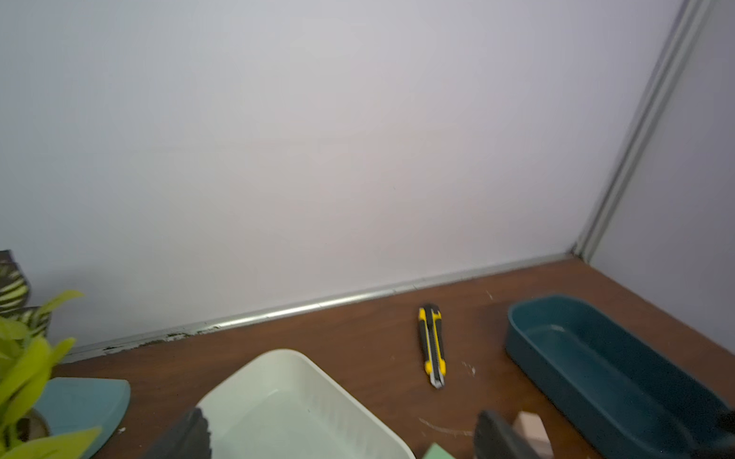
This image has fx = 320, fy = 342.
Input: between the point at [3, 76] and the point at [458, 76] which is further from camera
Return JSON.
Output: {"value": "point at [458, 76]"}
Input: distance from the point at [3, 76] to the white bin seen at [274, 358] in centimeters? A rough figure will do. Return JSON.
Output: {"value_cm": 44}
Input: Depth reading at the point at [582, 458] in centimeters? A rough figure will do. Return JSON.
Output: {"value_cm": 42}
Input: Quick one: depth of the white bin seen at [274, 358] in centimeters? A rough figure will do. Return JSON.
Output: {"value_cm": 42}
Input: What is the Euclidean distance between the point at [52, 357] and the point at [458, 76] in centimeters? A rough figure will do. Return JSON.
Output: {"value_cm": 58}
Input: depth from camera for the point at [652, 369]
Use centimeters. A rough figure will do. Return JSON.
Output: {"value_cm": 49}
